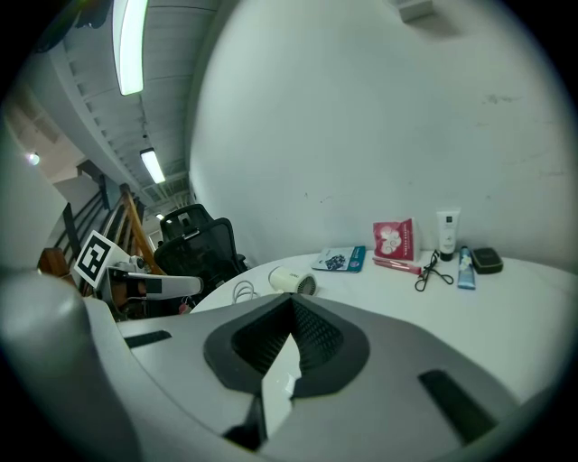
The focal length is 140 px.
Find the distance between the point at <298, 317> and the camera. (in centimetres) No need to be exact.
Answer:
9
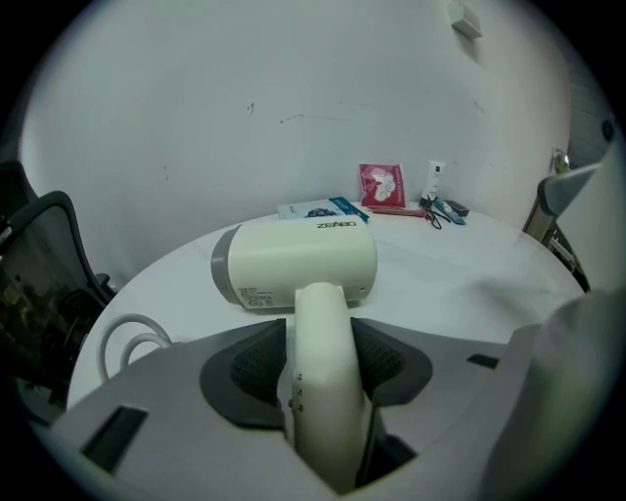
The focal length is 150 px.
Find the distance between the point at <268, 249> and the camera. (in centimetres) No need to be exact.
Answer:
10
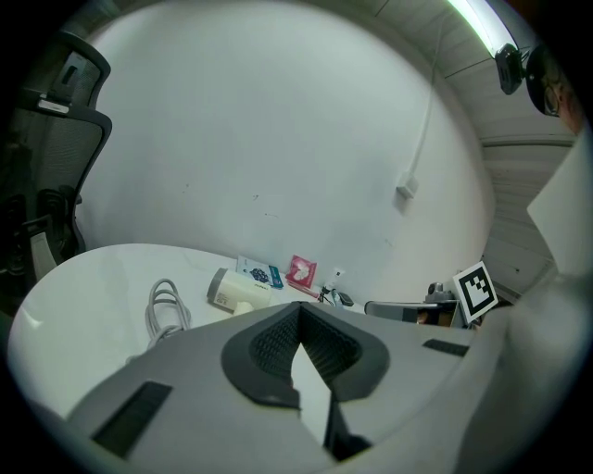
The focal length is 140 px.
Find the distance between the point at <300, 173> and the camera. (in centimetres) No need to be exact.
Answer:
45
